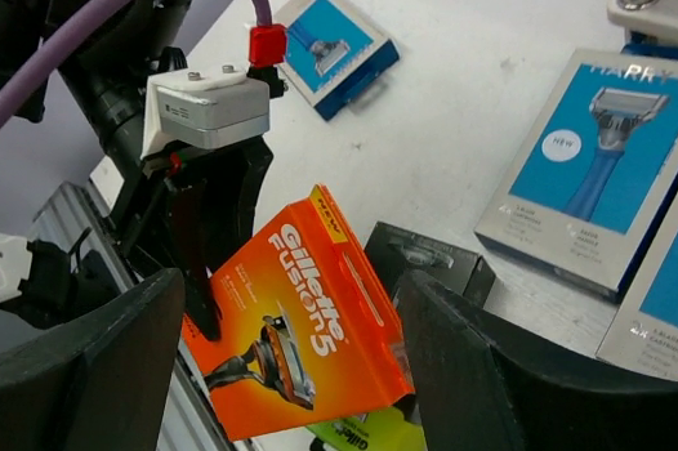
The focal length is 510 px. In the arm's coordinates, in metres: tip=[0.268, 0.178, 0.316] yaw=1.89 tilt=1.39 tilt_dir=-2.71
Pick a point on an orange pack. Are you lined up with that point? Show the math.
Orange pack: pixel (308, 353)
Going straight down, the gripper lands at: (506, 395)
Offset right in the image ≈ -0.051 m
Offset up in the image ≈ 0.000 m
Image right, in the arm's axes = (cos(yaw), sin(yaw)) = (cos(1.89), sin(1.89)) = (-0.314, 0.949)
Image up, in the arm's axes = (-sin(yaw), cos(yaw)) = (-0.949, -0.314)
Move = offset right × image right + offset up × image up = -0.051 × (-0.314, 0.949) + 0.000 × (-0.949, -0.314) = (0.016, -0.048) m
Goal = tip + move = (0.268, 0.178) + (0.016, -0.048) = (0.284, 0.130) m
Distance to move = √(0.016² + (-0.048)²) = 0.051 m
Lined up (within 0.02 m)? 0.051 ≥ 0.02, so no
